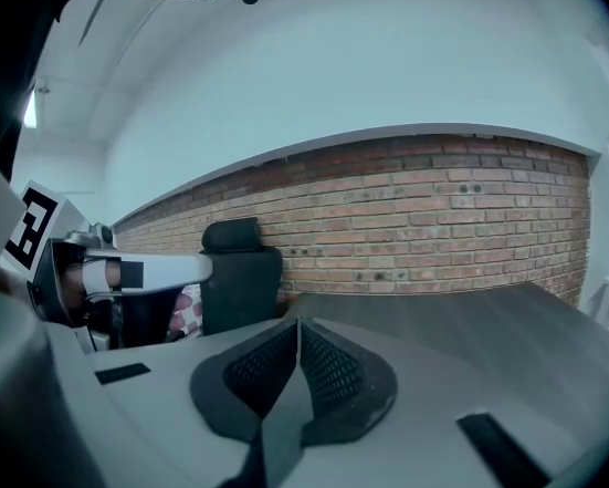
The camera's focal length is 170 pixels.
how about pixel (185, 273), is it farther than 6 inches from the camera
no
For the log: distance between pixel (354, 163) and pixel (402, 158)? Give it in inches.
about 7.7 inches
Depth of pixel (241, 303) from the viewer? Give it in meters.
about 0.741 meters
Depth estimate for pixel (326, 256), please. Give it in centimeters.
about 73.7 centimeters
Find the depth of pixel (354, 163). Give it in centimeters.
about 62.8 centimeters
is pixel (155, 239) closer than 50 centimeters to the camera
no
